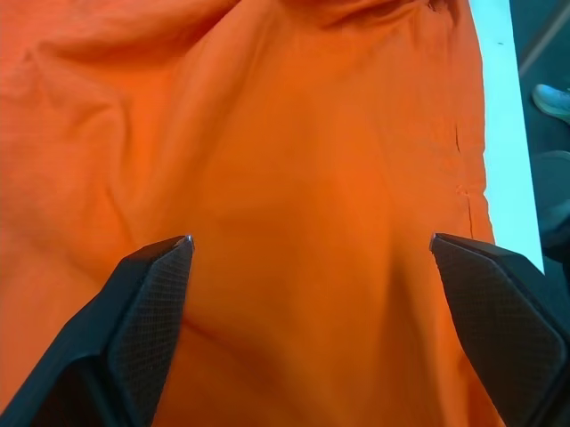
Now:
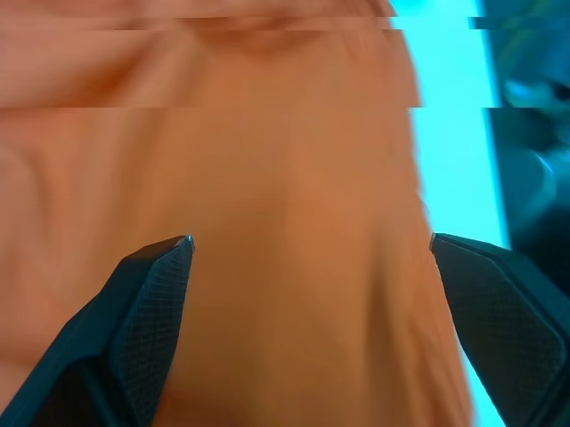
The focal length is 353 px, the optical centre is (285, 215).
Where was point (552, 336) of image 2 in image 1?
on the gripper
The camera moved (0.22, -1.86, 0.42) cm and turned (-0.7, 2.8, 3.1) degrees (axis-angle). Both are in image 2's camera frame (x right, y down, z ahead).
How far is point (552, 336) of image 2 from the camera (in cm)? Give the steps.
Same point in image 1: it moves with the camera, so can't triangulate
Estimated depth ≈ 5.8 cm
